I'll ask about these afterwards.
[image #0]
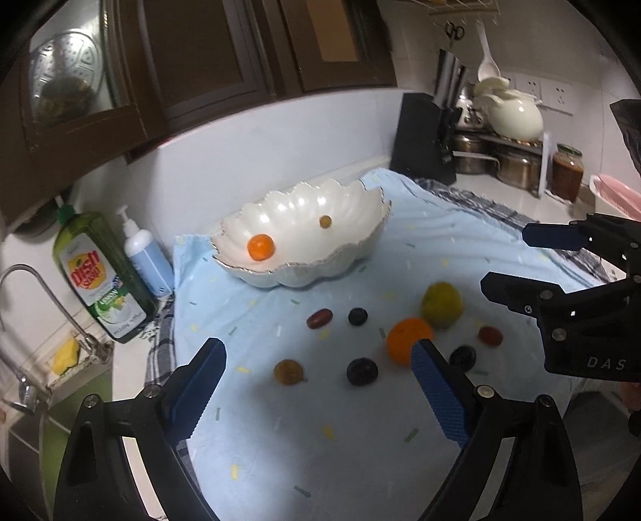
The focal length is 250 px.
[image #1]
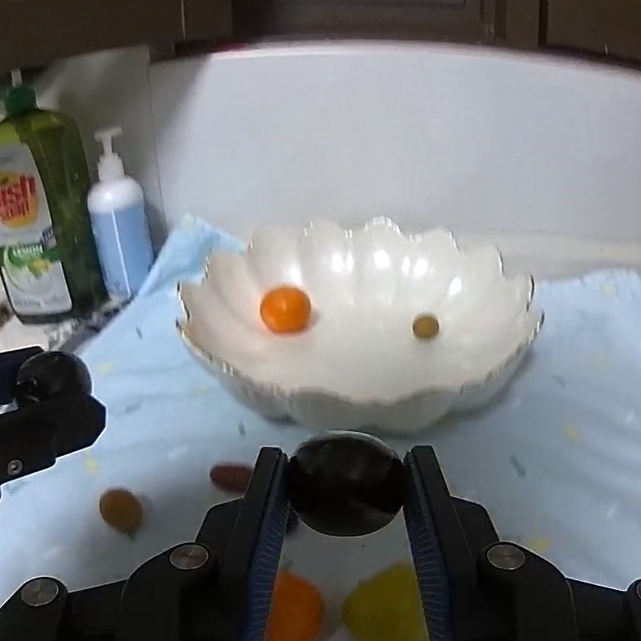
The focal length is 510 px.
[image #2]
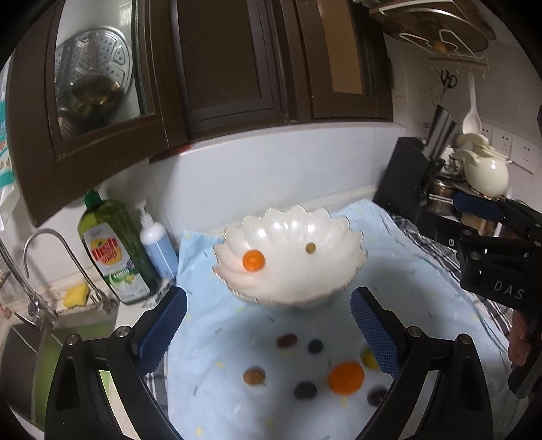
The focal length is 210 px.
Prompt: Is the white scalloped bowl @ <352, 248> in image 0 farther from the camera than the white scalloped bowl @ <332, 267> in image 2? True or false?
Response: false

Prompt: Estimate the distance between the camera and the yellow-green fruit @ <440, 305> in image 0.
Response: roughly 22.0cm

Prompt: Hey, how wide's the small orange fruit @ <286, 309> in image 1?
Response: roughly 4.7cm

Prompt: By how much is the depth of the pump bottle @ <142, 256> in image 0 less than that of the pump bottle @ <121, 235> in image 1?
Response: 14.3cm

